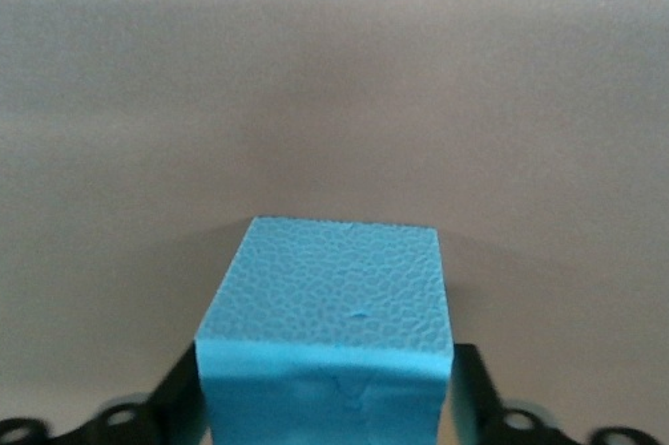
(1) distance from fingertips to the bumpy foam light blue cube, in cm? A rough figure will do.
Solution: 6 cm.
